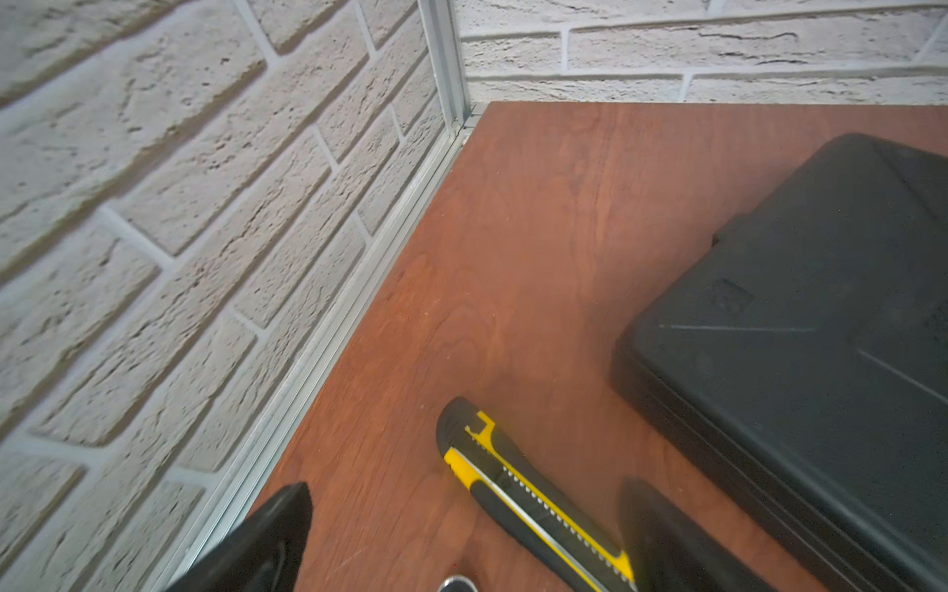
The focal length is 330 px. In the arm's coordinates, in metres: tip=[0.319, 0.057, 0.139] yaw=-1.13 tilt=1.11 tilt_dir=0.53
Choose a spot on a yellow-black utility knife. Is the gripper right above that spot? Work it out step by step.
Yellow-black utility knife: pixel (529, 492)
Going straight down, the gripper lands at: (504, 527)
Gap right in the picture ≈ 0.015 m
Gap up in the picture ≈ 0.016 m
Picture right, in the arm's axes = (cos(yaw), sin(yaw)) = (cos(-1.13), sin(-1.13)) = (0.427, -0.904)
Picture up, in the arm's axes = (-sin(yaw), cos(yaw)) = (0.904, 0.427)
Move = gap right × picture right + gap up × picture up = 0.015 × (0.427, -0.904) + 0.016 × (0.904, 0.427) = (0.021, -0.007) m
New position = tip + move = (0.319, 0.057) + (0.021, -0.007) = (0.340, 0.050) m
Distance to move = √(0.021² + (-0.007)²) = 0.022 m
Lined up (within 0.02 m)? 0.022 ≥ 0.02, so no
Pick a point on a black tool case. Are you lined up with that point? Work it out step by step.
Black tool case: pixel (819, 332)
Going straight down, the gripper lands at: (504, 527)
Gap right in the picture ≈ 0.166 m
Gap up in the picture ≈ 0.070 m
Picture right, in the arm's axes = (cos(yaw), sin(yaw)) = (cos(-1.13), sin(-1.13)) = (0.427, -0.904)
Picture up, in the arm's axes = (-sin(yaw), cos(yaw)) = (0.904, 0.427)
Move = gap right × picture right + gap up × picture up = 0.166 × (0.427, -0.904) + 0.070 × (0.904, 0.427) = (0.134, -0.120) m
New position = tip + move = (0.319, 0.057) + (0.134, -0.120) = (0.453, -0.063) m
Distance to move = √(0.134² + (-0.120)²) = 0.180 m
Lined up (within 0.02 m)? 0.180 ≥ 0.02, so no
